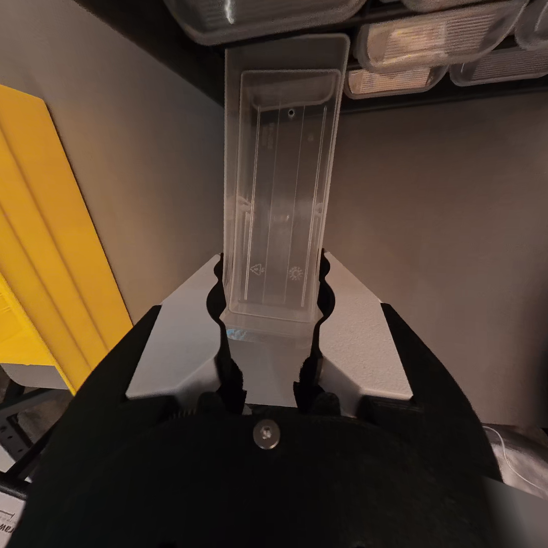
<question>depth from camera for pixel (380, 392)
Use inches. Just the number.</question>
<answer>2.4</answer>
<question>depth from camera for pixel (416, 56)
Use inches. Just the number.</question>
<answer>3.8</answer>
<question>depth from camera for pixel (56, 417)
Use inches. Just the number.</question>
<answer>72.6</answer>
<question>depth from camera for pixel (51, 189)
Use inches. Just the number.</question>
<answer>8.3</answer>
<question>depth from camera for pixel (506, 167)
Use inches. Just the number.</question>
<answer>7.4</answer>
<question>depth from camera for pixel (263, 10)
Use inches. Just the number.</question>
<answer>2.5</answer>
